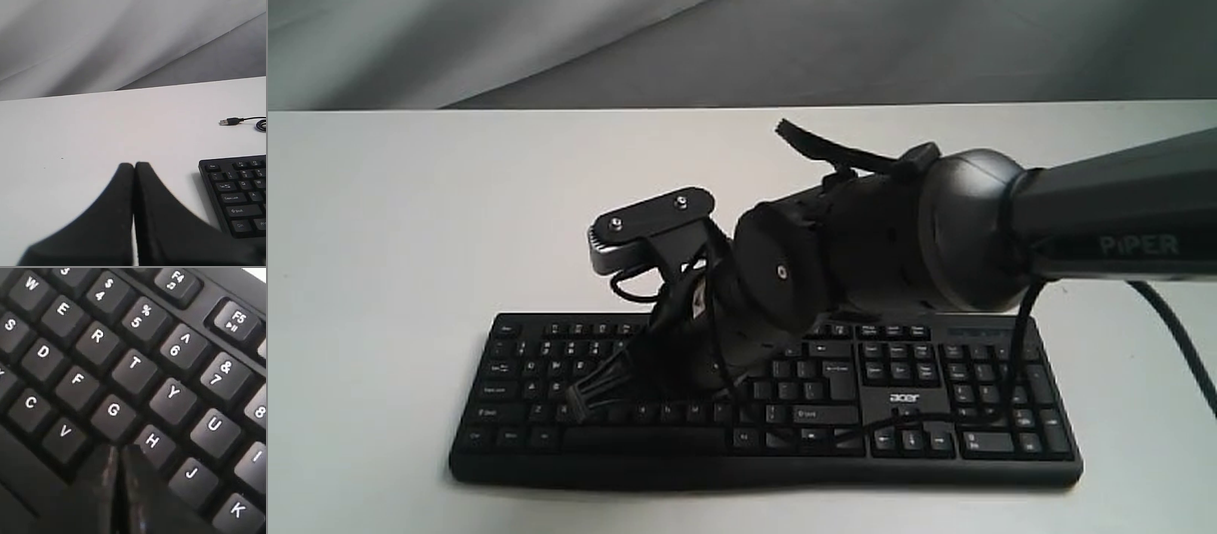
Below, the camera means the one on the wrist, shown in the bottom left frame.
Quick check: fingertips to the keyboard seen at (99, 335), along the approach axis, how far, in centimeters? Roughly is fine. 6
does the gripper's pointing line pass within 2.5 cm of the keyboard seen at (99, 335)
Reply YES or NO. NO
